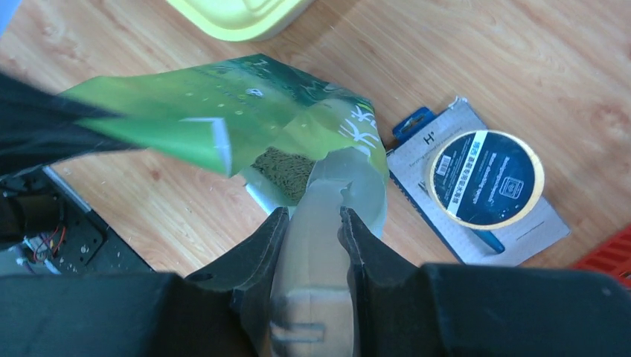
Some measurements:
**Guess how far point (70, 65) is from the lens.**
Approximately 48.6 centimeters

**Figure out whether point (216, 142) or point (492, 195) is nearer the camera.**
Point (216, 142)

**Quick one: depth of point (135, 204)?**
Approximately 48.1 centimeters

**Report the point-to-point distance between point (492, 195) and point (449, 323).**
Approximately 33.1 centimeters

